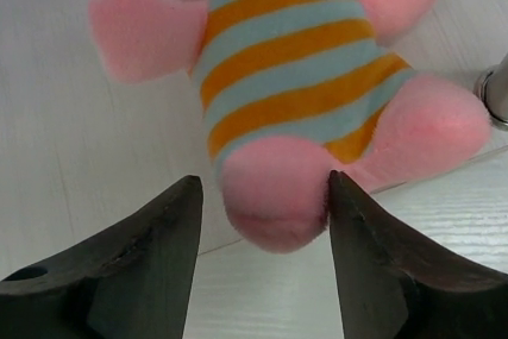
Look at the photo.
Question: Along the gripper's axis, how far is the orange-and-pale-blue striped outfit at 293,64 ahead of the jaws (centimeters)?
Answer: 3.3 cm

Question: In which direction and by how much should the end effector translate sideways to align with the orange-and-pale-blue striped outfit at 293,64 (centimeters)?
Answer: right: 0.9 cm

